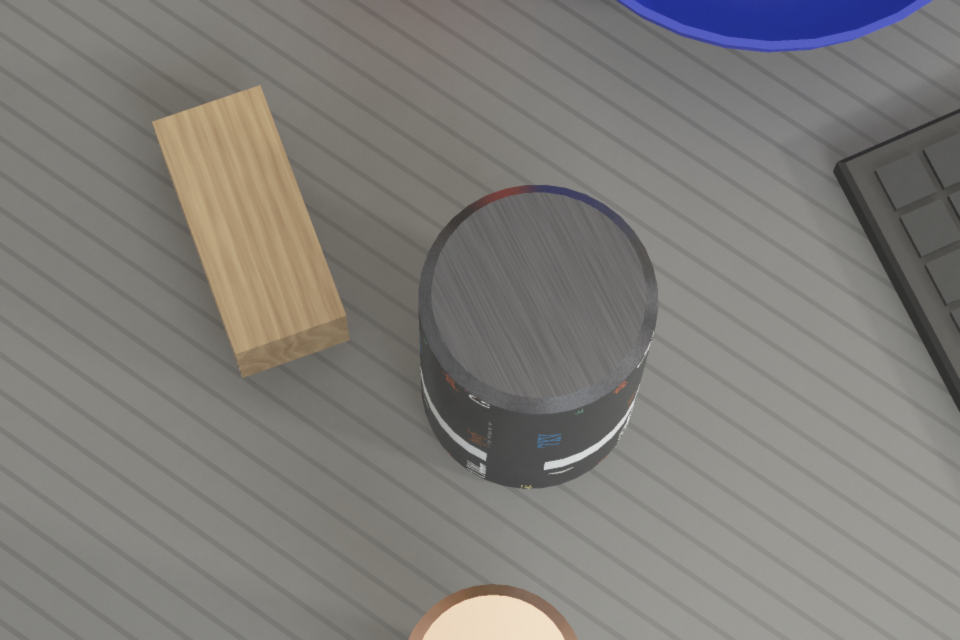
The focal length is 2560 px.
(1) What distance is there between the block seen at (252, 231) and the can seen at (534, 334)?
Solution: The block seen at (252, 231) and the can seen at (534, 334) are 13.7 cm apart.
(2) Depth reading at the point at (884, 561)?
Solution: The estimated depth of the point at (884, 561) from the camera is 87.3 cm.
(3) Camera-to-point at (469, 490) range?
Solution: From the viewpoint of this photo, the point at (469, 490) is 87.9 cm away.
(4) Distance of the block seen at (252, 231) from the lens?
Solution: The block seen at (252, 231) appears at a camera distance of 87.3 cm.
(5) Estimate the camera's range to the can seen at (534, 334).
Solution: The can seen at (534, 334) appears at a camera distance of 78.0 cm.
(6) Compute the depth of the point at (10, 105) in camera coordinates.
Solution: The point at (10, 105) lies at roughly 91.7 cm from the camera.
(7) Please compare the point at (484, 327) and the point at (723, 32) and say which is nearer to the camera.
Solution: In the comparison between the point at (484, 327) and the point at (723, 32), the closer to the camera is the point at (484, 327).
